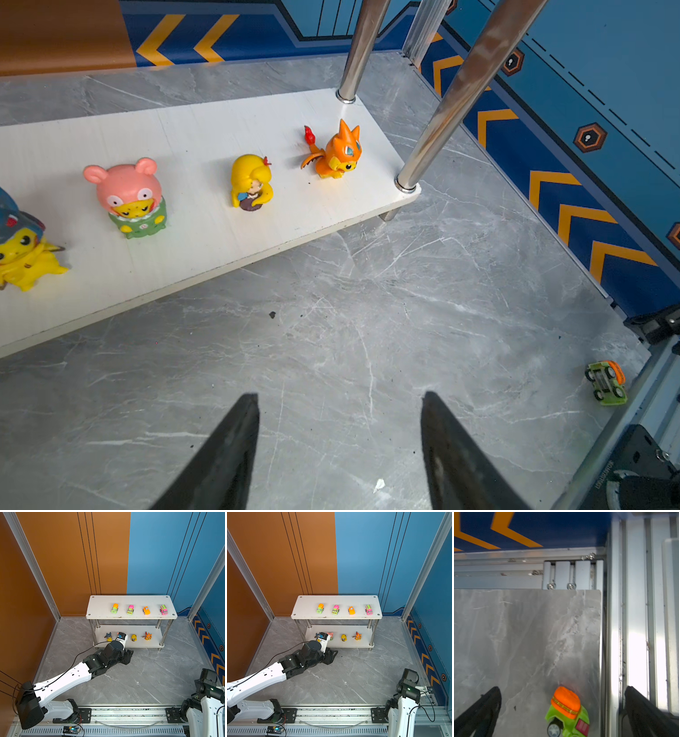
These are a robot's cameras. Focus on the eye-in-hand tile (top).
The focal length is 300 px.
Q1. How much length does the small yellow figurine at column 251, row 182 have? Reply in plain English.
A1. 5.2 cm end to end.

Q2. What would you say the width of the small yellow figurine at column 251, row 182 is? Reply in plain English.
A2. Best guess: 3.6 cm.

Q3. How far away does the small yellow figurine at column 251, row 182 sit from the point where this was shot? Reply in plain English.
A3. Close to 27.0 cm.

